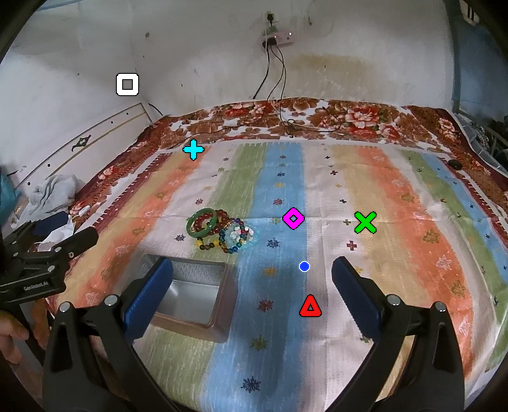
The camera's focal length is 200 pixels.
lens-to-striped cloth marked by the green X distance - 345 mm
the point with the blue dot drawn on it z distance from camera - 292 mm
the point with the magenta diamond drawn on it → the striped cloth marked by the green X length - 148 mm
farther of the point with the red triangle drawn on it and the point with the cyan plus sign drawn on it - The point with the cyan plus sign drawn on it
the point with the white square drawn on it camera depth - 934 mm
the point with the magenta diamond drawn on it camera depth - 384 mm
